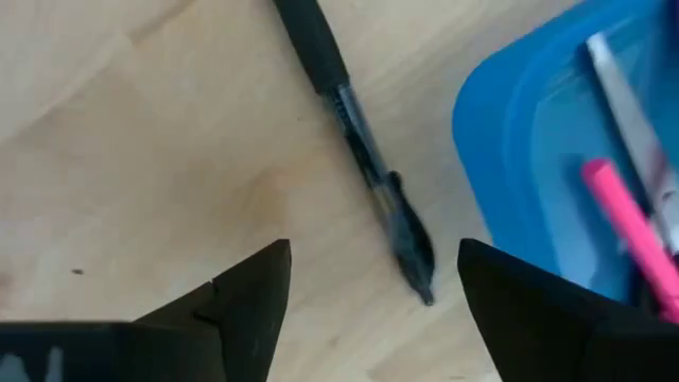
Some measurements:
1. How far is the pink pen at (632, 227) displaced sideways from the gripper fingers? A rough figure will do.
10 centimetres to the right
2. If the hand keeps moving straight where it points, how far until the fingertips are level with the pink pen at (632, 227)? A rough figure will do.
~2 centimetres
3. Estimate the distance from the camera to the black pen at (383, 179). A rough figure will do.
~11 centimetres
